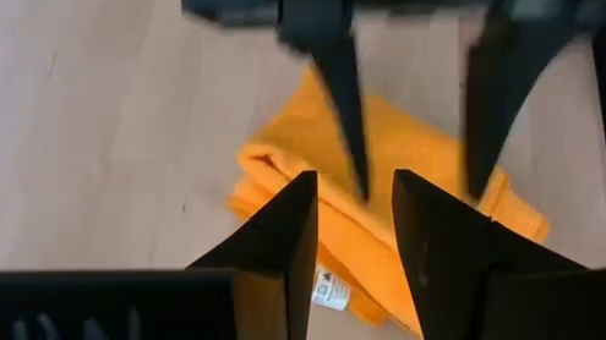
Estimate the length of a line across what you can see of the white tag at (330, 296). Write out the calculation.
Actual span ~ 1.8 cm
Endpoints: (327, 307), (336, 277)
Apparent span = sqrt((336 - 327)**2 + (307 - 277)**2) = 31 px
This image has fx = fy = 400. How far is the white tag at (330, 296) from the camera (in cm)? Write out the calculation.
Distance = focal length * actual span / apparent span = 400 * 1.8 / 31 = 23.2 cm
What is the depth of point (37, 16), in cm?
30.9
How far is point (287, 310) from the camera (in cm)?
6.6
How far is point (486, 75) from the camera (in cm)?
15.6
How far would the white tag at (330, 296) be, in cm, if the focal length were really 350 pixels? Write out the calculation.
Distance = focal length * actual span / apparent span = 350 * 1.8 / 31 = 20.3 cm
